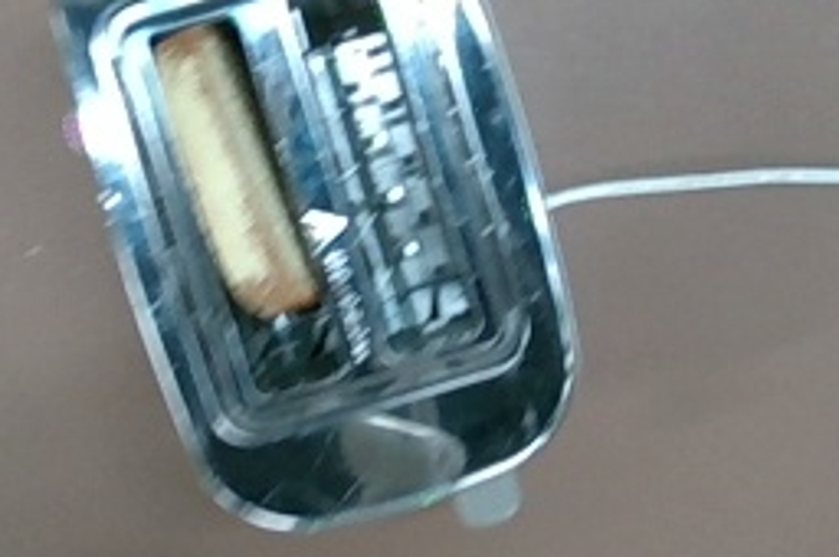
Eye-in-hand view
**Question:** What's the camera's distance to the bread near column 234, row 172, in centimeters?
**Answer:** 46.1 centimeters.

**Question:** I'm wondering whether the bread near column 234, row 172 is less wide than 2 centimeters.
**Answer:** No.

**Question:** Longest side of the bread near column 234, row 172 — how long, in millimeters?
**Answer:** 110 millimeters.

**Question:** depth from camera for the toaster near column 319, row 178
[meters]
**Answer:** 0.460 meters.

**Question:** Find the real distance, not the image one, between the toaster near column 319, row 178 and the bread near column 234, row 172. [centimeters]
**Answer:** 3.1 centimeters.

